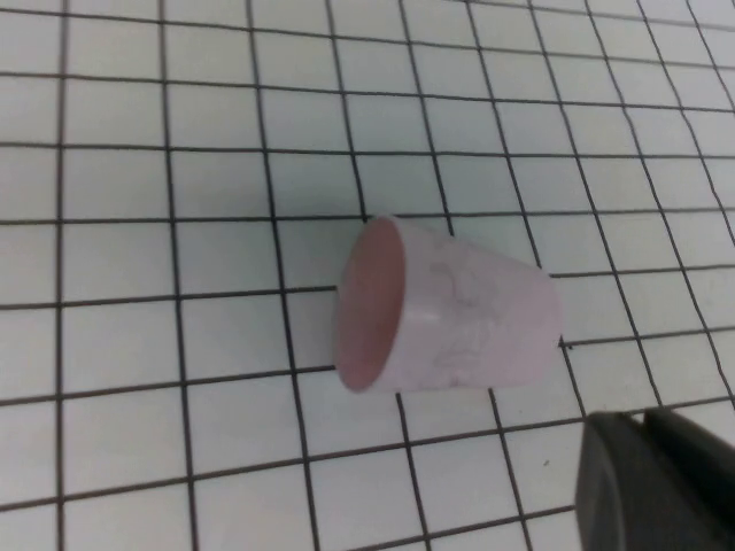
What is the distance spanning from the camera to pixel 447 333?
0.29 metres

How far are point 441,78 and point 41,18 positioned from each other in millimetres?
233

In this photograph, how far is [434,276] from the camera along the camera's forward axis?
0.30 metres

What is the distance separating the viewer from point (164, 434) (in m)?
0.30

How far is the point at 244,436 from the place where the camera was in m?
0.31

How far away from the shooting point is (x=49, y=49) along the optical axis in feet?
1.22

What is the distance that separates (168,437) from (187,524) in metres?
0.04

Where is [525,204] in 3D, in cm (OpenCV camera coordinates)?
(9.7, -4.8, 41.5)

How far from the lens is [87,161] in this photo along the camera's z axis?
1.145 feet

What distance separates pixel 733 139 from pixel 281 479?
1.294 feet

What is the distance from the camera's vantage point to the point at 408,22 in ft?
1.50

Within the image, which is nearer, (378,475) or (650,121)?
(378,475)

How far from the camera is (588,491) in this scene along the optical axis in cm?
10.7

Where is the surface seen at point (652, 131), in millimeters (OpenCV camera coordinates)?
(196, -104, 472)

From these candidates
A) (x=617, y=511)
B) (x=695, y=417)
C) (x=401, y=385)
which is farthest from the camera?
(x=695, y=417)

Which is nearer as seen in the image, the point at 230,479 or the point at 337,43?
the point at 230,479

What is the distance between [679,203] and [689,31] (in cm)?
16.9

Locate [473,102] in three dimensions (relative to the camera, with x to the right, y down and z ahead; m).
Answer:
(0.070, -0.115, 0.440)

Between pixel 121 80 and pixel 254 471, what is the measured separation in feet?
0.73

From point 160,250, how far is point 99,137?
0.07 m

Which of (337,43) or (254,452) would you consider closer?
(254,452)

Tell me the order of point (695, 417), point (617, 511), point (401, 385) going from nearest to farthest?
point (617, 511) < point (401, 385) < point (695, 417)

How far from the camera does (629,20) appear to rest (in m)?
0.52
